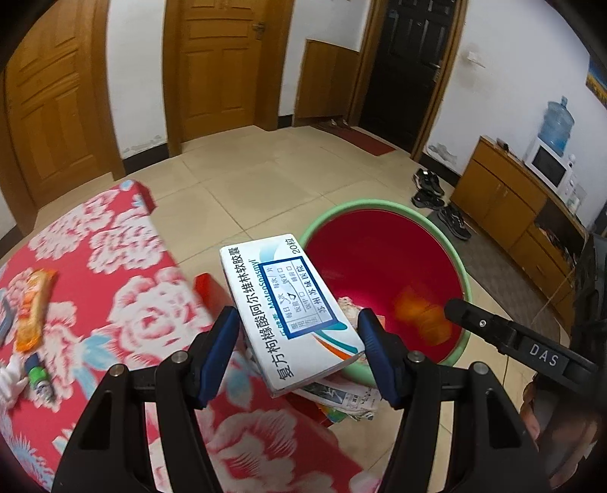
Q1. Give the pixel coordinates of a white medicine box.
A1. 288,315

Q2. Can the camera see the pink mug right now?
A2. No

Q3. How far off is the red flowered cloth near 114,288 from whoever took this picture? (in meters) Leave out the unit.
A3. 0.168

